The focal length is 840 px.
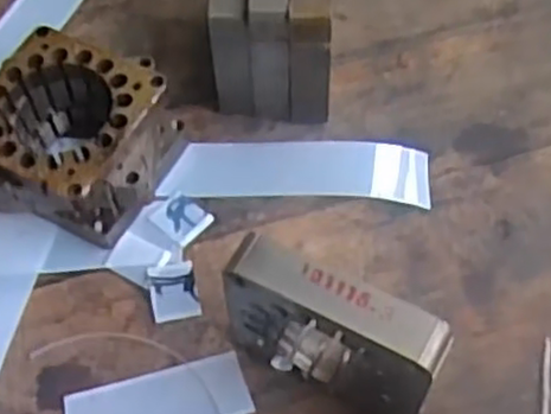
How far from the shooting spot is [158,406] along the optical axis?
0.320m

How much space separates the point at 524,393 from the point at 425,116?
0.436ft

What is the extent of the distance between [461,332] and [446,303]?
13 mm

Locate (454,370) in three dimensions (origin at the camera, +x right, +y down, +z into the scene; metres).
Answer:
(0.070, 0.064, 0.327)

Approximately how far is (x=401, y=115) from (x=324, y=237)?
7.4 centimetres

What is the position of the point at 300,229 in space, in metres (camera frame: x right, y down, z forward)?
(0.011, 0.010, 0.357)

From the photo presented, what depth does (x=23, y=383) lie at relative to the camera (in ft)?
1.078

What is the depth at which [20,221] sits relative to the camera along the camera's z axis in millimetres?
360

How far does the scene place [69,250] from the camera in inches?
13.91

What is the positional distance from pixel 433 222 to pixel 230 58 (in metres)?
0.109

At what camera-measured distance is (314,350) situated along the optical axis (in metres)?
0.311

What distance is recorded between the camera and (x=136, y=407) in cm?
32.0

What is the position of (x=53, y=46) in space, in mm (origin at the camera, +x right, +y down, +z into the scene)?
(-93, -67, 356)

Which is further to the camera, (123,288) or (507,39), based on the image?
(507,39)

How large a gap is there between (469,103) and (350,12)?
75mm

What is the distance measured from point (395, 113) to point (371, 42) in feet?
0.135

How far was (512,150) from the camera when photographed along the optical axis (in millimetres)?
373

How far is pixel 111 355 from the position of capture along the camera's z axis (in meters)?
0.332

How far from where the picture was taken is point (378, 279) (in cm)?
34.5

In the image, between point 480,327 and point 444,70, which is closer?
point 480,327

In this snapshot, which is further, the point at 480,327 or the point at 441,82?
the point at 441,82
